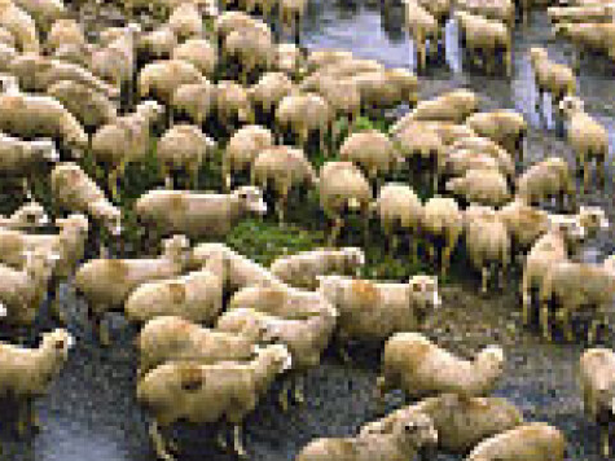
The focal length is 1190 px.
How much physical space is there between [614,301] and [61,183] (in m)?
6.42

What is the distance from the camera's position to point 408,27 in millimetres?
20288

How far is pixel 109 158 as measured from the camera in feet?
46.9

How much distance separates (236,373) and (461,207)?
508cm

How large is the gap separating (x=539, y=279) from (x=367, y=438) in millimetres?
3802

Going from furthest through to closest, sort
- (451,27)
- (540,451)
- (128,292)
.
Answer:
1. (451,27)
2. (128,292)
3. (540,451)

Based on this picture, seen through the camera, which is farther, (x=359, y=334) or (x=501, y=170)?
(x=501, y=170)

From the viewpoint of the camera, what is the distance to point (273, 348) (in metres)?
10.7

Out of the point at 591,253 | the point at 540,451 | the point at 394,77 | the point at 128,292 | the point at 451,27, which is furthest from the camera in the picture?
the point at 451,27

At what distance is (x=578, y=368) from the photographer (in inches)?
479

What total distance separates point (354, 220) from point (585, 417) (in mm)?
4202

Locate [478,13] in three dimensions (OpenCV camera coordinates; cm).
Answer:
(295, -375, 2051)

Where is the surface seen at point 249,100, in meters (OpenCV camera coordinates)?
(-0.79, -1.76, 16.12)

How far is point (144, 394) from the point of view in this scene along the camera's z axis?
400 inches

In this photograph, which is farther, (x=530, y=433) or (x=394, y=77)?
(x=394, y=77)

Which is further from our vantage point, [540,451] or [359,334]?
[359,334]

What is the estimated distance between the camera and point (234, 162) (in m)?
14.7

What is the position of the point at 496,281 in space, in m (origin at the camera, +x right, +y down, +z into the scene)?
(2.18, 0.59, 13.65)

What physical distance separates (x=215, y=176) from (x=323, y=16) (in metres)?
7.58

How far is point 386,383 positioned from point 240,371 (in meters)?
1.59

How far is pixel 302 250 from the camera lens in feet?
45.5

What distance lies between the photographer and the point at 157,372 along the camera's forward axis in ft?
33.4

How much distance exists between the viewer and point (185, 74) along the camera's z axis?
16.1m
